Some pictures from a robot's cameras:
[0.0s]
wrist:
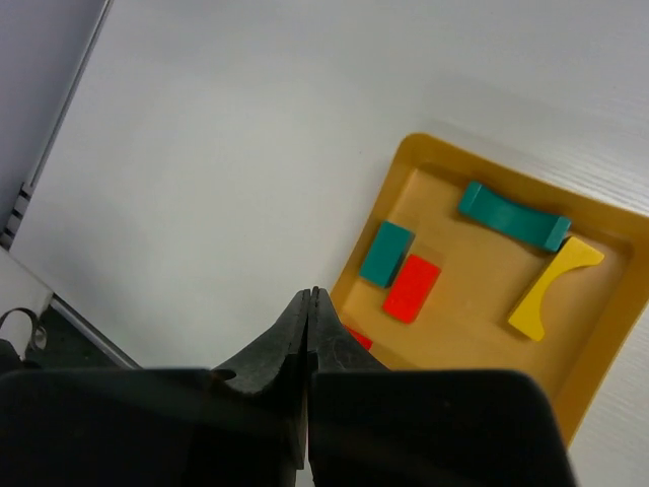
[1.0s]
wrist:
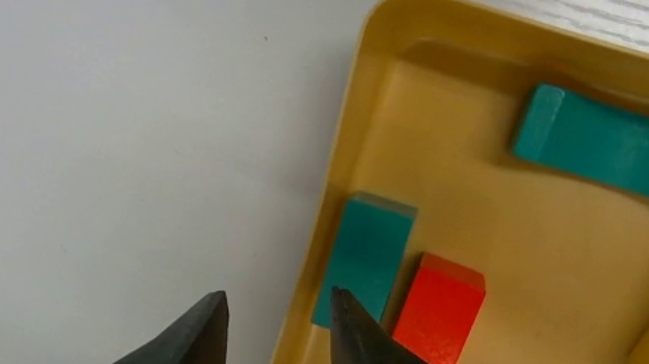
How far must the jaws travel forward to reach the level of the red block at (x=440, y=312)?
2.4 centimeters

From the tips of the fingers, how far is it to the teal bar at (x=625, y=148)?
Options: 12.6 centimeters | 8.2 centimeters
12.6 centimeters

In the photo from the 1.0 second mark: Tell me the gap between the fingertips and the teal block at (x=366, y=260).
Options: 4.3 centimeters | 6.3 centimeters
6.3 centimeters

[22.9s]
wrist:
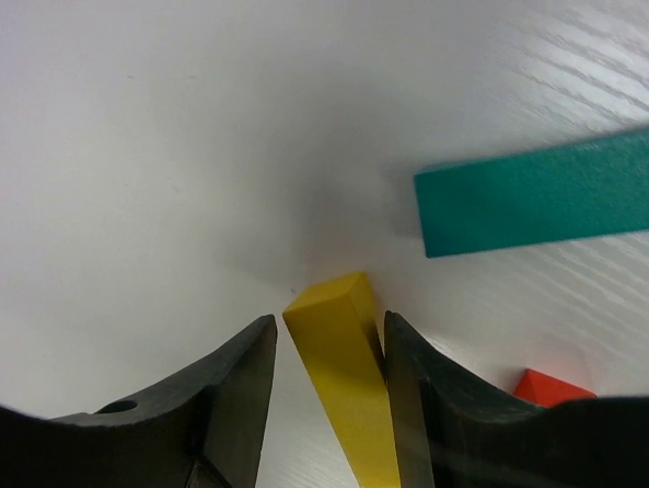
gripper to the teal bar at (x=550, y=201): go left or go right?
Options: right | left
right

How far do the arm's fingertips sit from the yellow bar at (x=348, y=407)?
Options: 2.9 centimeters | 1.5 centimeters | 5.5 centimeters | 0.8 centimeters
2.9 centimeters

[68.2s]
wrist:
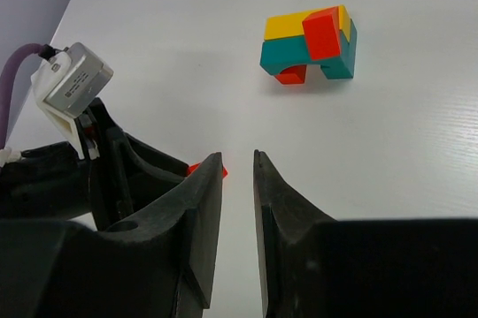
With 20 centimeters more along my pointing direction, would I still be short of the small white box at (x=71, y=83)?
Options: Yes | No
No

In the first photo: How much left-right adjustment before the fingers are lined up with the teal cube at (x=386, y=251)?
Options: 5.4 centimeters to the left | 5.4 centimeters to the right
5.4 centimeters to the right

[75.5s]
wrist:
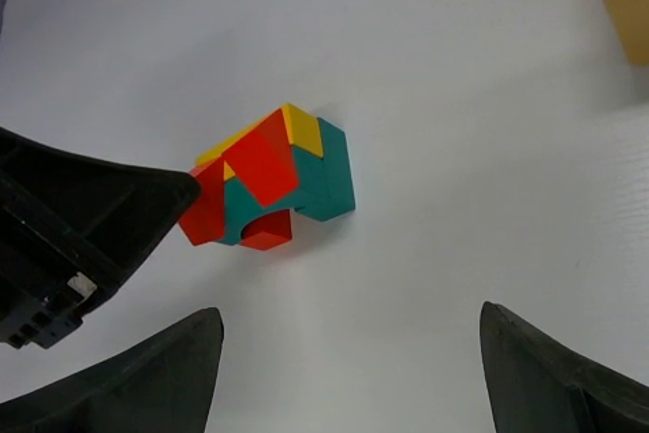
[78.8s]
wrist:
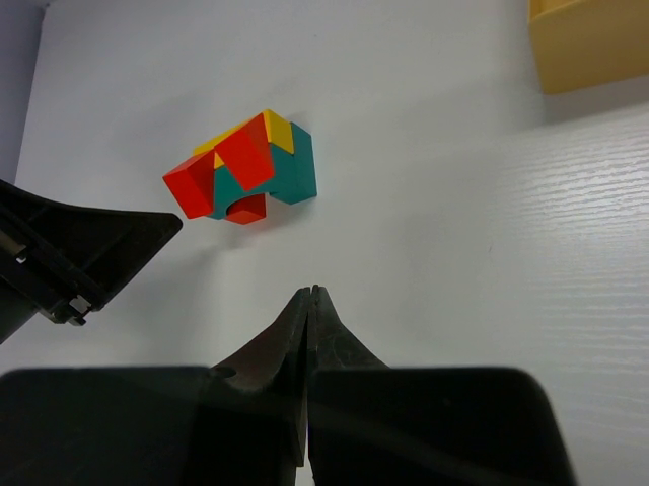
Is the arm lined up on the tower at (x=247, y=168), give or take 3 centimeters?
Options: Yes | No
No

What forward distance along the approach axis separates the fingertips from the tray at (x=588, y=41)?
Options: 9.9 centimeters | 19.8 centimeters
9.9 centimeters

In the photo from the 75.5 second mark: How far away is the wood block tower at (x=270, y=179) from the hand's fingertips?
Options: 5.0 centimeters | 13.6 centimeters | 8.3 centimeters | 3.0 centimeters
13.6 centimeters

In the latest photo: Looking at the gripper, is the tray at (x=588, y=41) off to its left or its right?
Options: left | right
right

